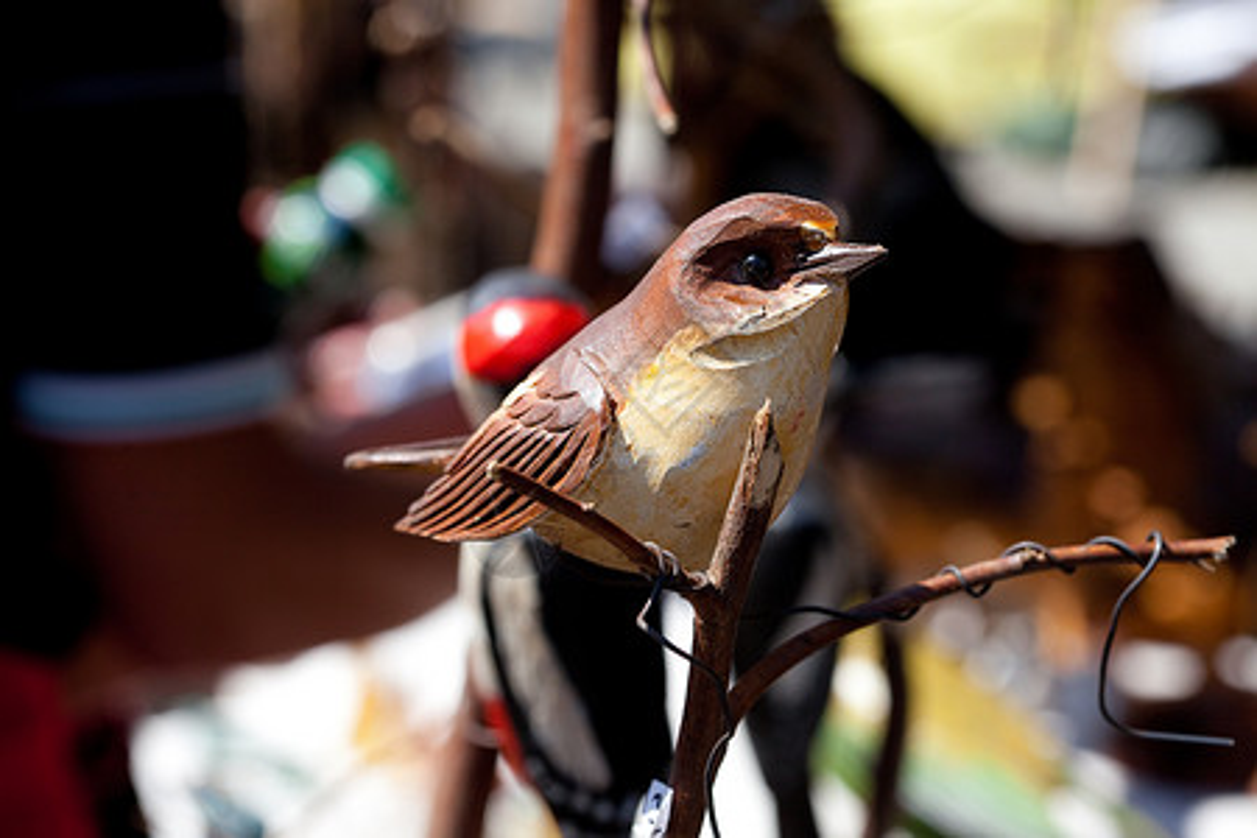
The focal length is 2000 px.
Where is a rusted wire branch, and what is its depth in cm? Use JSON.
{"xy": [948, 587], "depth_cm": 37.9}
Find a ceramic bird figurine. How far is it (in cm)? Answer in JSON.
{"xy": [666, 389], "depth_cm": 37.8}
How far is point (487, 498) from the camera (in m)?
0.39
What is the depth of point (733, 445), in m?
0.37
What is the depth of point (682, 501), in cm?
38.1
